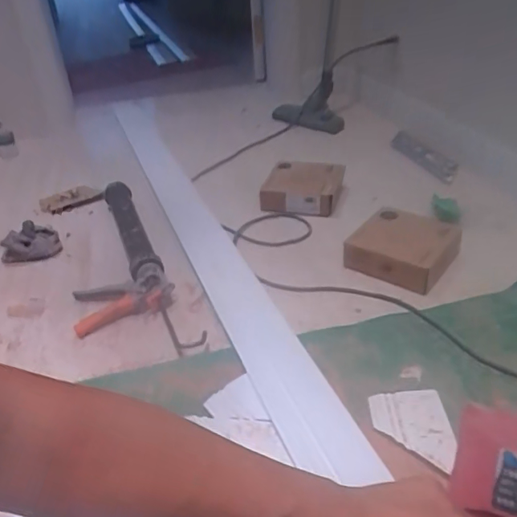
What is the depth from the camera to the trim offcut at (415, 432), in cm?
66.0
